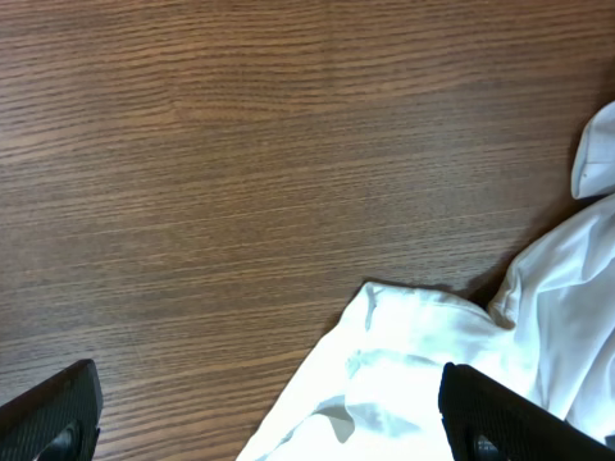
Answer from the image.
Out of pixel 9,142 and pixel 395,300, which is closer in? pixel 9,142
Tell me the distance from the viewpoint to pixel 4,26. (in centimetres) Round it. around 17 centimetres
is the camera less than 10 centimetres away from pixel 30,331 no
Estimate depth: pixel 318,254. (in centimetres) Round it. around 21 centimetres
How far away does pixel 500,291 sit from the point where this was shot (centimetres)? Round it. around 23 centimetres
